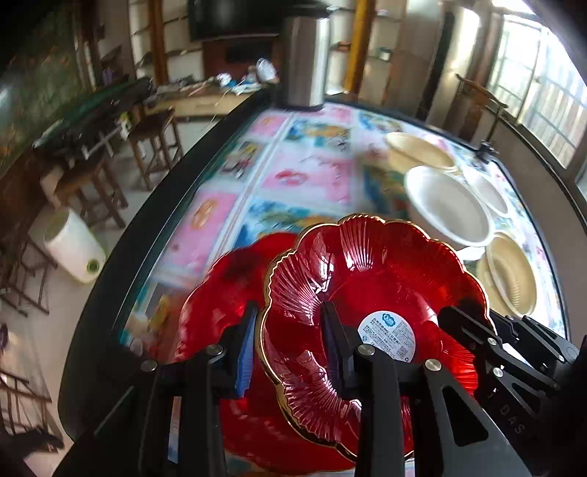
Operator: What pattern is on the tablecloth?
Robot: It has a colourful patchwork-like print with pink, blue and white areas.
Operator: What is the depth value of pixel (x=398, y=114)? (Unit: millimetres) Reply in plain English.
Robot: 531 millimetres from the camera.
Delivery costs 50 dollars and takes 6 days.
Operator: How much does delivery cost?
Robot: Delivery costs 50 dollars.
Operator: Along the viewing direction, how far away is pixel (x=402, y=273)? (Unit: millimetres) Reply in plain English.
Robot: About 154 millimetres from the camera.
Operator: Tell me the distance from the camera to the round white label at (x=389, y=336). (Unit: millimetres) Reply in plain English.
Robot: Estimated at 128 millimetres.
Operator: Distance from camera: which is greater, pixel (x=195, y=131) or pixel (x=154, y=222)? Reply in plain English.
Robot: Pixel (x=195, y=131) is further away.
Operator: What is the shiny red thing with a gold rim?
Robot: A scalloped dish
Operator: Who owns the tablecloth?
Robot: Can't tell from the photo
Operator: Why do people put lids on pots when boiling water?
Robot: A lid keeps heat in, so the water boils faster.
